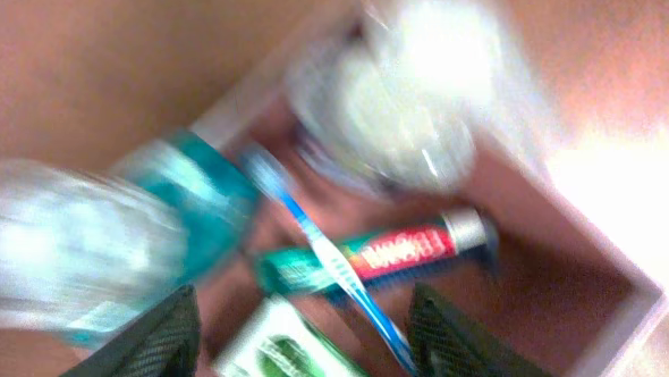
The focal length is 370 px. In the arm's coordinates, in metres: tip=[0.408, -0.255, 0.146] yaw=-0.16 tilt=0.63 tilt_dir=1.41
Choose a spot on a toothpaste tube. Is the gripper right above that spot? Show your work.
Toothpaste tube: pixel (403, 253)
Going straight down, the gripper lands at: (306, 265)
Gap right in the picture ≈ 0.062 m
Gap up in the picture ≈ 0.007 m
Picture right, in the arm's axes = (cos(yaw), sin(yaw)) = (cos(-0.16), sin(-0.16)) = (0.987, -0.159)
Picture up, in the arm's axes = (-sin(yaw), cos(yaw)) = (0.159, 0.987)
Move = gap right × picture right + gap up × picture up = 0.062 × (0.987, -0.159) + 0.007 × (0.159, 0.987) = (0.062, -0.003) m
Target = tip + move = (0.408, -0.255) + (0.062, -0.003) = (0.470, -0.258) m
Length of the move = √(0.062² + (-0.003)²) = 0.062 m
Lined up (within 0.02 m)? 0.062 ≥ 0.02, so no
